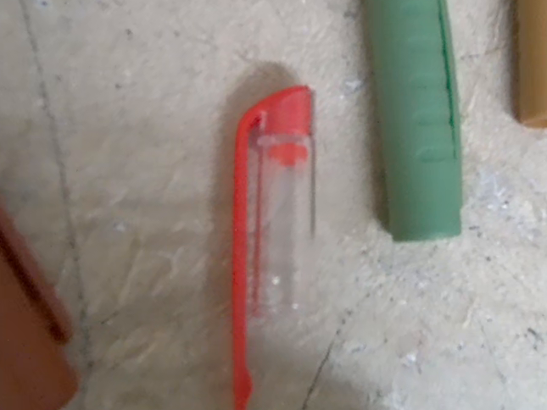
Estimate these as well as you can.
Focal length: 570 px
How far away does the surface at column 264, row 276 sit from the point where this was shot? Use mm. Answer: Estimated at 96 mm.
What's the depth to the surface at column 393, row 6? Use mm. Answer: Its depth is about 97 mm.
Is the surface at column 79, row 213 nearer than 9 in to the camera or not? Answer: Yes
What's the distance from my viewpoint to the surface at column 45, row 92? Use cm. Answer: The surface at column 45, row 92 sits about 9.1 cm away.
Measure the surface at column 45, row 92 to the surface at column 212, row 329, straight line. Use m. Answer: Somewhere around 0.042 m.
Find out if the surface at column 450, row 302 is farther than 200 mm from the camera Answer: No
